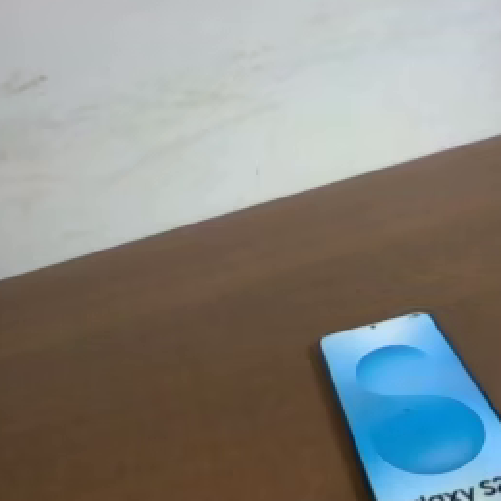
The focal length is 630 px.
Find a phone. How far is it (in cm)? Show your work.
Location: (446, 461)
Opposite edges: (356, 448), (487, 403)
Size in the image = sqrt((487 - 356)**2 + (448 - 403)**2) = 139 px
Physical size ~ 7.3 cm
Depth = focal length * physical size / size in the image = 630 * 7.3 / 139 = 33.1 cm
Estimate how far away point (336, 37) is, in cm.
57.9
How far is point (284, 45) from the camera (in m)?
0.574
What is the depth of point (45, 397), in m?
0.436
